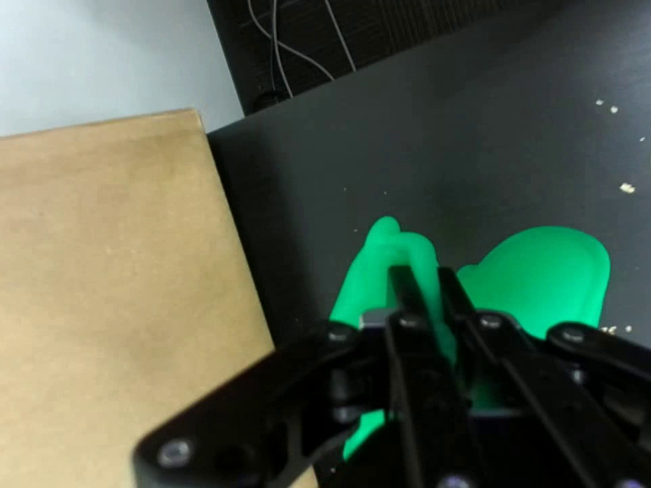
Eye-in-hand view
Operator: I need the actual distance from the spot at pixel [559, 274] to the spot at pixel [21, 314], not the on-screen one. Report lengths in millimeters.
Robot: 232 millimeters
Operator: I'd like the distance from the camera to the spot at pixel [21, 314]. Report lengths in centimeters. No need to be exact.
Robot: 23 centimeters
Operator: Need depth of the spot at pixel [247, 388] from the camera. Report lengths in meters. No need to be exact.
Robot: 0.10 meters
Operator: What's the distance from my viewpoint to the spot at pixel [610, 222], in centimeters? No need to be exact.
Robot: 28 centimeters
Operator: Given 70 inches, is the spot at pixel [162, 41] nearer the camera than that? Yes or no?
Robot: yes
